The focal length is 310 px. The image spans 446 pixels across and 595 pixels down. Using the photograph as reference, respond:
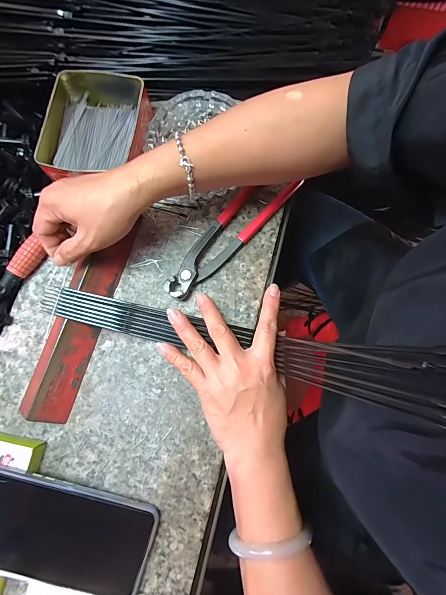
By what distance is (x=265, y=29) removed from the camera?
0.354 meters

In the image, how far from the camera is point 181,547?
0.280 meters

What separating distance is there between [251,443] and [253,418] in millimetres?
20

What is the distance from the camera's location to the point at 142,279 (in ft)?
1.107

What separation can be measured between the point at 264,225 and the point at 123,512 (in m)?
0.312

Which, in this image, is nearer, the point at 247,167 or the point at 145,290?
the point at 247,167

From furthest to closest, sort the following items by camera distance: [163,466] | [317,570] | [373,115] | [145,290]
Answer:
[145,290], [163,466], [317,570], [373,115]

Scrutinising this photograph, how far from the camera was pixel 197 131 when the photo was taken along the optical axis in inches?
9.99

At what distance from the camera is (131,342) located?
0.323 meters

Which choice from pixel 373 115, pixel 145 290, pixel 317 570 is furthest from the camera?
pixel 145 290

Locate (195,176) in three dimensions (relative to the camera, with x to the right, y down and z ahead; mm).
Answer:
(-24, -102, 261)

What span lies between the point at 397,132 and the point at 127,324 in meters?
0.281

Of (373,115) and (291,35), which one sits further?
(291,35)

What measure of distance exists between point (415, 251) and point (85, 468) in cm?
38.4

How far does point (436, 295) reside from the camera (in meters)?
0.245

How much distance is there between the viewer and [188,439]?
299mm

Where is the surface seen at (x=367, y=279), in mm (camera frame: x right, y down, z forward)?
(224, -28, 478)

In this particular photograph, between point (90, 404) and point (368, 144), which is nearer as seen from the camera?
point (368, 144)

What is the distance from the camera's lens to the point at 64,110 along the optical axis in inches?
14.30

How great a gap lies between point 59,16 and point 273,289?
15.38 inches

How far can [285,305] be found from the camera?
1.124 m

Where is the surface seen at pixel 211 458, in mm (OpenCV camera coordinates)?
(-11, 154, 295)

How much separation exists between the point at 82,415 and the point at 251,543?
191 millimetres
